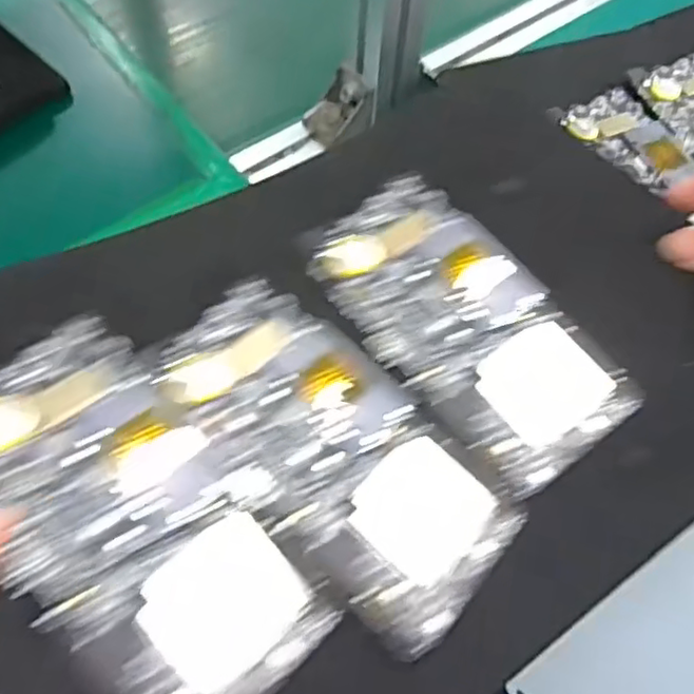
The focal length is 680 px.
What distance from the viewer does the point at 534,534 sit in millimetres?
281

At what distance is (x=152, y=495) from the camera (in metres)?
0.252

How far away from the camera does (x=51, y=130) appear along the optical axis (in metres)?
0.471

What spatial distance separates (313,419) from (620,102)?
341mm

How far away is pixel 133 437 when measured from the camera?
0.262m

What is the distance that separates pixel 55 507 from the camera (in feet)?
0.791

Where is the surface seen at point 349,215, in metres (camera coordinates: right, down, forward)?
(0.001, -0.067, 0.337)

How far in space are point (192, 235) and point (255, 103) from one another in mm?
616

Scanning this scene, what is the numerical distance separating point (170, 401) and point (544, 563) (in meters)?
0.161

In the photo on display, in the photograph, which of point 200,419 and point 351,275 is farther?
point 351,275

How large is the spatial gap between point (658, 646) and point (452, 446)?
830mm

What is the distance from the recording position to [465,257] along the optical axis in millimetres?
329

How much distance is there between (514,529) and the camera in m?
0.280

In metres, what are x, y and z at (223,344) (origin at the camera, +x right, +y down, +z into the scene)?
(-0.054, -0.002, 0.295)

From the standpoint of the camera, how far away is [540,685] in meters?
0.975

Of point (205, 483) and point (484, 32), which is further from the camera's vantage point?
point (484, 32)

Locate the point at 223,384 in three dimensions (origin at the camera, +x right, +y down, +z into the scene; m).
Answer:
(-0.052, 0.015, 0.284)

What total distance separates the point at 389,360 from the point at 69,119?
327 mm

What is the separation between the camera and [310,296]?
0.316m

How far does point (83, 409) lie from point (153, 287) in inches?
2.99

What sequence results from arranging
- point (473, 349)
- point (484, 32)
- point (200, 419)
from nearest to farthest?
point (200, 419) < point (473, 349) < point (484, 32)

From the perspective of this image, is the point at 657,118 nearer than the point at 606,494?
No

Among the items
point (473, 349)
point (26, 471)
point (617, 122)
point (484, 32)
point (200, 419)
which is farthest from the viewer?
point (484, 32)
